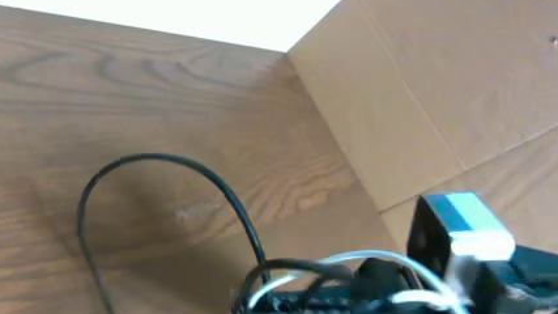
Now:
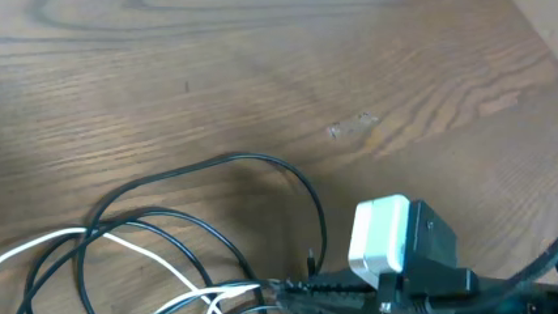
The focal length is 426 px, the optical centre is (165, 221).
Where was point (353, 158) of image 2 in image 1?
[197, 240]
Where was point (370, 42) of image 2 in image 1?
[217, 139]
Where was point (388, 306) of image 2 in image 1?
moved
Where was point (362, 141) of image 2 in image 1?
[206, 225]
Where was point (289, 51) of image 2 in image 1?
[148, 139]
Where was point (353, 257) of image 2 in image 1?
moved
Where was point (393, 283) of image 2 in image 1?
moved
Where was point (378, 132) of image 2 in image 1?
[219, 218]
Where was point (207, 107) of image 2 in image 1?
[67, 184]
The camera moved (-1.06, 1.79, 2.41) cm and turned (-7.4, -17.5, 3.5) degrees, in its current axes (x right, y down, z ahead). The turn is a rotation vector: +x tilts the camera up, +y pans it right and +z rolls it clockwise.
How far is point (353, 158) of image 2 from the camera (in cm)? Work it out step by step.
In image 1: (197, 240)
Lens distortion: small
Without the rotation = (197, 240) rotated by (7.4, 17.5, -3.5) degrees = (335, 177)
Disparity in y = 177 − 158 = 19 px
Pixels from centre = 177 − 221 = -44 px
Depth = (focal length × move down − pixels from centre × move ahead) / disparity = (426 × 1.79 − (-44) × 2.41) / 19 = (762.54 − (-106.04)) / 19 = 868.58 / 19 = 45.7 cm
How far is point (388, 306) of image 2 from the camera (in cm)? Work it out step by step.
In image 1: it moved, so can't triangulate
Depth ≈ 21.5 cm
